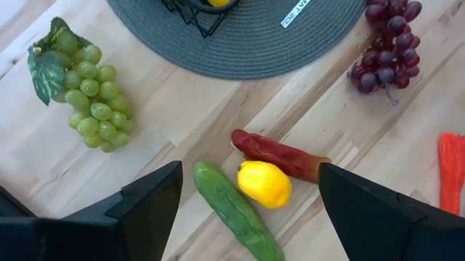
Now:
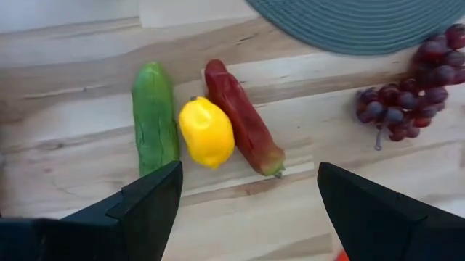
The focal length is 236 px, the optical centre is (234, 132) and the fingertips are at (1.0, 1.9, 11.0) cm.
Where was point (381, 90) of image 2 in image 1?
[362, 61]
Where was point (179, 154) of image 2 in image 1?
[256, 210]
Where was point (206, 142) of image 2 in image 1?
[269, 191]
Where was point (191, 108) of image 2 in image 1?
[242, 175]
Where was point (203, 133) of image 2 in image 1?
[262, 187]
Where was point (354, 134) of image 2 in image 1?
[370, 103]
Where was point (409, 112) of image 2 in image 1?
[396, 61]
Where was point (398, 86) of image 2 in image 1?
[373, 48]
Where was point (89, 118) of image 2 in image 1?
[183, 226]
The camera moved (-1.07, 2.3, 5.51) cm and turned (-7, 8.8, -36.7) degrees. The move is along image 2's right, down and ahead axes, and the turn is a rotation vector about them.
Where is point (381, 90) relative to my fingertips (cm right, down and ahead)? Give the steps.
Same point in image 1: (362, 61)
Lens distortion: small
With the camera's turn undone = (362, 61) rotated by (7, -8.8, 36.7) degrees = (347, 114)
Parallax in x = 347 - 381 = -34 px
Pixels from centre = 347 - 234 = 113 px
Depth = (focal length · move right - pixels from centre · move ahead) / parallax = (236 · (-1.07) - 113 · 5.51) / (-34) = (-252.52 - 622.63) / (-34) = -875.15 / (-34) = 25.7 cm
Right of the camera ≈ 16.1 cm
Down from the camera ≈ -4.7 cm
From the fingertips = (right, down, depth) - fingertips = (16.1, -4.7, 25.7) - (1.0, 1.9, 11.0) = (15.1, -6.6, 14.7) cm
Between the fingers? no
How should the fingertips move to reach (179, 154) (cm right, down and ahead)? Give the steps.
Same point in image 1: (256, 210)
Lens distortion: small, but there's too little parallax to triangulate reliably
Depth ≈ 22.8 cm
Right of the camera = (x - centre x) · depth / focal length = (179 - 234) · 22.8 / 236 = -5.3 cm
Down from the camera = (y - centre y) · depth / focal length = (154 - 132) · 22.8 / 236 = 2.1 cm
From the fingertips = (right, down, depth) - fingertips = (-5.3, 2.1, 22.8) - (1.0, 1.9, 11.0) = (-6.3, 0.2, 11.8) cm
Between the fingers? no
